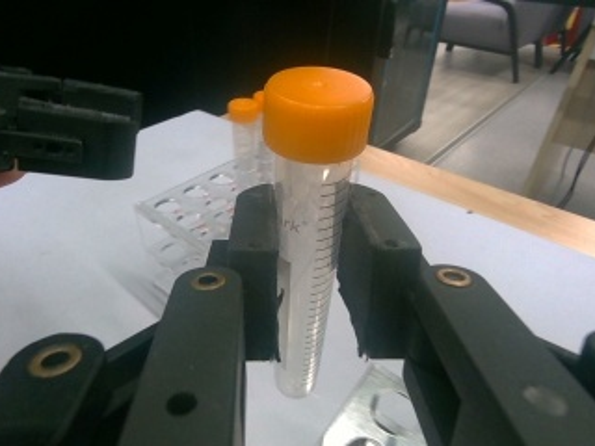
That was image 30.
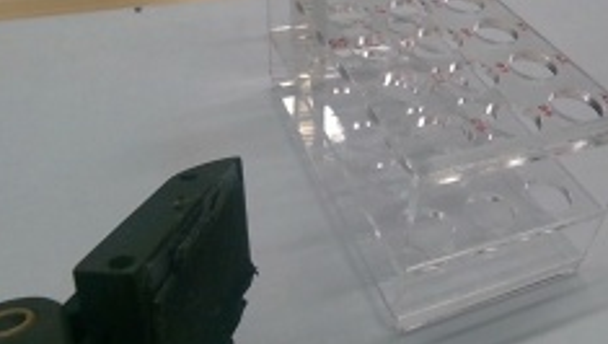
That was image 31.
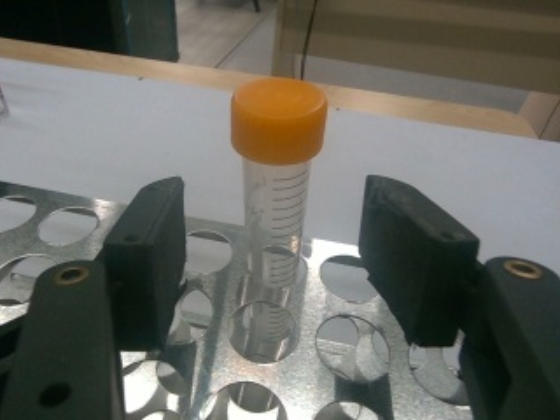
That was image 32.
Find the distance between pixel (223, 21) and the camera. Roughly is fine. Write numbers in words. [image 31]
Thirty-five centimetres.
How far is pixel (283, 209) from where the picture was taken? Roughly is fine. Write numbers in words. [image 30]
Eight centimetres.
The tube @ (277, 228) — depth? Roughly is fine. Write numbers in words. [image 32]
Ten centimetres.
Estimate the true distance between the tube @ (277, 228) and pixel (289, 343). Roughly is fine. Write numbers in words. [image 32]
Three centimetres.
